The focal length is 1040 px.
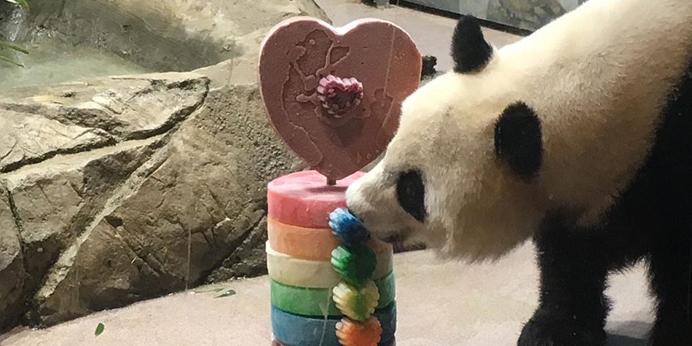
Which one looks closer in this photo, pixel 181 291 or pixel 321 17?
pixel 181 291

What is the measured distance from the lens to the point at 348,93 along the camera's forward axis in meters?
1.81

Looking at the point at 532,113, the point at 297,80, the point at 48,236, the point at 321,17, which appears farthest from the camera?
the point at 321,17

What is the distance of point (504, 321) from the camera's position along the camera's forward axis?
2.22 metres

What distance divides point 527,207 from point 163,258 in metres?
1.05

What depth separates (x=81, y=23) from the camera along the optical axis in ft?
13.4

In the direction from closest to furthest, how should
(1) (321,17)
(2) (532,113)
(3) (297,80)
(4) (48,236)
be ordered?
(2) (532,113) → (3) (297,80) → (4) (48,236) → (1) (321,17)

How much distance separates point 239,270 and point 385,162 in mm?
908

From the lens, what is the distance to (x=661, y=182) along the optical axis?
1.57 metres

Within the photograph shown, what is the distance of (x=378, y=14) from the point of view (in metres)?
2.41

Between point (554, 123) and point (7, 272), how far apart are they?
4.04ft

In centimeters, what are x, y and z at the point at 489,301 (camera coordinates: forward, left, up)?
(232, -32, -29)

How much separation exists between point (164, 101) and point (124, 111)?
0.34ft

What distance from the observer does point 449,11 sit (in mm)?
2578

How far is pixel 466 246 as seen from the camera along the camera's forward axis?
1648 mm

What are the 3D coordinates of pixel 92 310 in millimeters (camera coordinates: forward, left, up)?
(2324, 570, -310)

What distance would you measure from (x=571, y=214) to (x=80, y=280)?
116 centimetres

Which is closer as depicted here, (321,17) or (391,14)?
(391,14)

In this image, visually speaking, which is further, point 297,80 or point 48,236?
point 48,236

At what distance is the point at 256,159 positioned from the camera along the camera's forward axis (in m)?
2.54

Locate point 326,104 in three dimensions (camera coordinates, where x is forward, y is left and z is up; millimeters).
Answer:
(1818, 34, 120)

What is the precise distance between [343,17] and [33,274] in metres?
0.95

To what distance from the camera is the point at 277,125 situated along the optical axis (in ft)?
6.02
